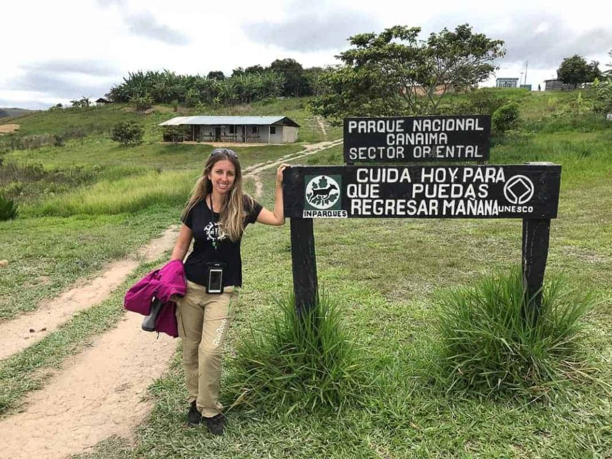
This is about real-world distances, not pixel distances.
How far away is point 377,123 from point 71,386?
2884 mm

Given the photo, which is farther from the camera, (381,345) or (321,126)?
(321,126)

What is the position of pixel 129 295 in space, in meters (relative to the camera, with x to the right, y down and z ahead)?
(-1.01, 0.38, 2.77)

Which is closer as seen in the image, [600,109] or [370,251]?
[370,251]

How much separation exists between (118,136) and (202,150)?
392 inches

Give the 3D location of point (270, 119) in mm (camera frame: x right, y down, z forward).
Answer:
(-2686, -8282, 36375)

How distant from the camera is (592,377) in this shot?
9.55 ft

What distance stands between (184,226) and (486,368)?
6.66 ft

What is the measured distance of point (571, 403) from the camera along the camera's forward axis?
9.01ft

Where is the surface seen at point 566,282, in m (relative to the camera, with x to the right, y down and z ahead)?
(2.63, 0.53, 4.86)

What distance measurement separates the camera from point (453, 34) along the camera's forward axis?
20.3m

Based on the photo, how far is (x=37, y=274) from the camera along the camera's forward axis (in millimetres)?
6320

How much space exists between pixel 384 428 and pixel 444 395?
18.9 inches

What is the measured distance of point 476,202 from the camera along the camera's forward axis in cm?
297

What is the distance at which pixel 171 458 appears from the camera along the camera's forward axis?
2.58 metres

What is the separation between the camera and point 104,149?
37.7 metres

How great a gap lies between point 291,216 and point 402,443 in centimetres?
144

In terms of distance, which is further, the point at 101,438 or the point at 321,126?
the point at 321,126

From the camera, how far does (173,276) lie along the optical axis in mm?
2689

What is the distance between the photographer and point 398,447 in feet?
8.32

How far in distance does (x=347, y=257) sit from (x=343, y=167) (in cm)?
377

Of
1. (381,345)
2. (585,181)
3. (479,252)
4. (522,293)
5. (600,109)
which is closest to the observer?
(522,293)

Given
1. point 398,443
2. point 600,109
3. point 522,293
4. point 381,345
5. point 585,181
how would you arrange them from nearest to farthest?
point 398,443 → point 522,293 → point 381,345 → point 585,181 → point 600,109
